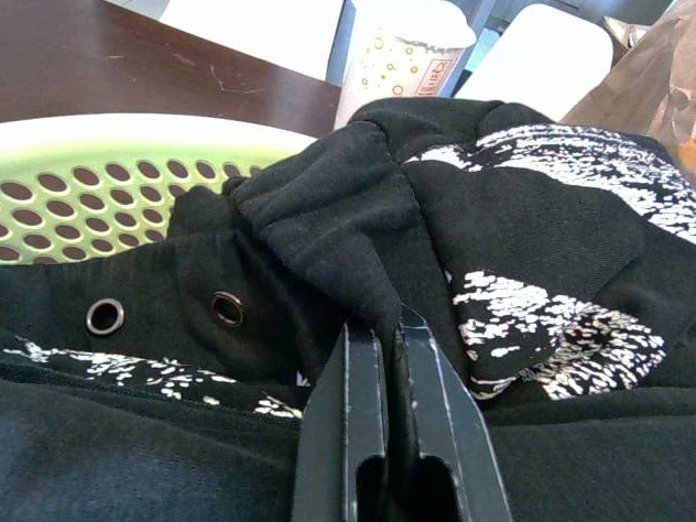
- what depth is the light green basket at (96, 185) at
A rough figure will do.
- 196 mm
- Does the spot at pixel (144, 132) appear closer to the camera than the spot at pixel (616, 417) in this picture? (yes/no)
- no
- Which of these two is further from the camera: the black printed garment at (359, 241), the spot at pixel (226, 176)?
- the spot at pixel (226, 176)
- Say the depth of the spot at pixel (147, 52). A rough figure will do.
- 493 mm
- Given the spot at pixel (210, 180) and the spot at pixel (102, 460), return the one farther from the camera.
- the spot at pixel (210, 180)
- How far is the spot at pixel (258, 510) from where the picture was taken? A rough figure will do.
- 70 mm
